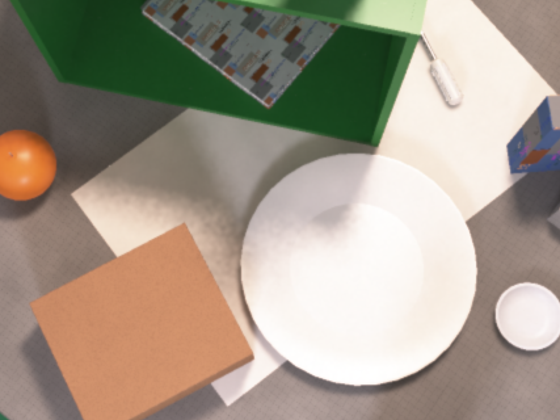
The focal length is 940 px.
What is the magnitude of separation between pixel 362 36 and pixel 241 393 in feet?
1.489

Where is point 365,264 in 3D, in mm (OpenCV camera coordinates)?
(99, 63, 1105)

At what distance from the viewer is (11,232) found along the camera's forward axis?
3.652 ft

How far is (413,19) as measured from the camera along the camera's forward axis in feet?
2.704

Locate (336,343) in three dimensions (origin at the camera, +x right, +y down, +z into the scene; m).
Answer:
(0.064, 0.151, 1.080)

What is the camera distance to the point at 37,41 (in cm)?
103.4

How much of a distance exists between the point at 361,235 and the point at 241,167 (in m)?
0.164

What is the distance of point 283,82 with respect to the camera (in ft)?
3.720

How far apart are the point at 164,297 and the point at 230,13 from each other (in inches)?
14.53

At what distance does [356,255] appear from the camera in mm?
1107

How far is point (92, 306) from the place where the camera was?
3.306 ft

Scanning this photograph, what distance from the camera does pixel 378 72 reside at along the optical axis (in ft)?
3.782

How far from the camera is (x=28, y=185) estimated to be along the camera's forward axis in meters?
1.065
